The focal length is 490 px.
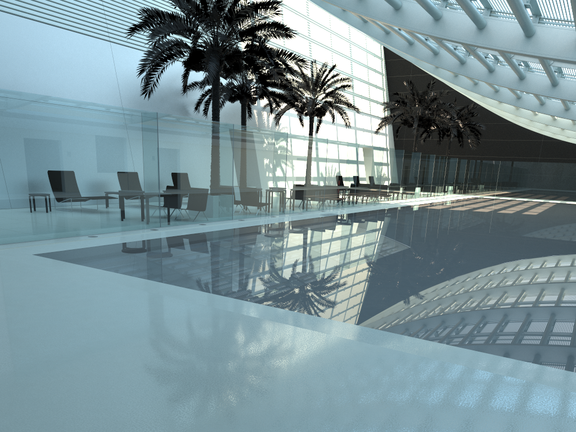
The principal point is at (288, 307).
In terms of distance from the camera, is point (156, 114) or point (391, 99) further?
point (391, 99)

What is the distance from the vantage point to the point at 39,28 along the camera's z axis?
51.5 feet

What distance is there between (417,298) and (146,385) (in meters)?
4.13

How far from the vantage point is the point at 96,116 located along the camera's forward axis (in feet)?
32.8

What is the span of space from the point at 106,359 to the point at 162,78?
19.1 metres

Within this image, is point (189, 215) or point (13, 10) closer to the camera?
point (189, 215)

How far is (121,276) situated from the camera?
704 centimetres

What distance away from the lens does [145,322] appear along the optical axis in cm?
499

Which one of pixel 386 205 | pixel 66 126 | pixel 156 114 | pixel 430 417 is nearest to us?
pixel 430 417

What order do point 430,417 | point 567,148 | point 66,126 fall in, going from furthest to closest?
point 567,148
point 66,126
point 430,417

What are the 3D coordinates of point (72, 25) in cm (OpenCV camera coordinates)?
(-733, -958, 1667)

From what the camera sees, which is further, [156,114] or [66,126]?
[156,114]

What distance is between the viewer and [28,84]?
1535 cm

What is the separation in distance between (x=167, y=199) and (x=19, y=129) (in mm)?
3821

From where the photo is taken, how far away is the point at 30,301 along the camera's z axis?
5500 millimetres

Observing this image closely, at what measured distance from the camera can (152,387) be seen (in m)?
3.55

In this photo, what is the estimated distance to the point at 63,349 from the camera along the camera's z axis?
4181 millimetres

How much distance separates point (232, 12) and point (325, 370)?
1223cm

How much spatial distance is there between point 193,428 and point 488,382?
7.68 ft

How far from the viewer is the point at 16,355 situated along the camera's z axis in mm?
4018

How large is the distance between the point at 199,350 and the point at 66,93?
620 inches

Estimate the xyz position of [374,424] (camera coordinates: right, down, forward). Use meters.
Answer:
(0.56, 0.76, 3.18)

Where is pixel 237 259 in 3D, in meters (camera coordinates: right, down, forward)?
(-0.89, -0.85, 8.69)
